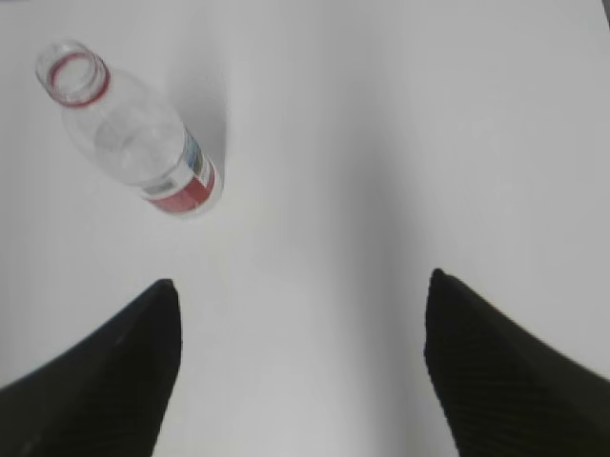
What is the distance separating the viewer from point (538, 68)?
466mm

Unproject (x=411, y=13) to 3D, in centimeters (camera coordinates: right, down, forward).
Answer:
(10.8, -20.5, 48.9)

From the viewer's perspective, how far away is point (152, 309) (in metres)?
0.104

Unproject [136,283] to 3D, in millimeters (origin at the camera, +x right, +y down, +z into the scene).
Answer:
(-154, 65, 423)

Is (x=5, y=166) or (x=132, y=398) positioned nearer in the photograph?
(x=132, y=398)

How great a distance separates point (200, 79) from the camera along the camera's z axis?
0.476 metres

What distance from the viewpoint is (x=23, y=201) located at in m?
0.447

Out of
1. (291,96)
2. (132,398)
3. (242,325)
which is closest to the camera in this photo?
(132,398)

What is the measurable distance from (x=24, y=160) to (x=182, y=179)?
0.708 feet

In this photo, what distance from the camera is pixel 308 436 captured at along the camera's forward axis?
0.387 metres

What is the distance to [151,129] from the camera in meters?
0.288

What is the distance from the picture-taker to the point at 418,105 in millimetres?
460

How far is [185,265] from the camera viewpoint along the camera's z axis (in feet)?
1.398

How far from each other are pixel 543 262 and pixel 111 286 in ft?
1.263

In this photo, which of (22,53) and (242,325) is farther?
(22,53)

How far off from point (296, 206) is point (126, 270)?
0.166 metres

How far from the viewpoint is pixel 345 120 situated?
18.04 inches

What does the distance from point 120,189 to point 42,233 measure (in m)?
0.080

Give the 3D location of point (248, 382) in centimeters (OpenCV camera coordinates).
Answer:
(-5.0, 14.5, 39.9)

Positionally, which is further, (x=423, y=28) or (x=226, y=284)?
(x=423, y=28)

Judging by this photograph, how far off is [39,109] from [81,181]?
92 mm

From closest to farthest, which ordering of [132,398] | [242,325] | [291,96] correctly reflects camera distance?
1. [132,398]
2. [242,325]
3. [291,96]

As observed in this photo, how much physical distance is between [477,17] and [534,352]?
18.90 inches
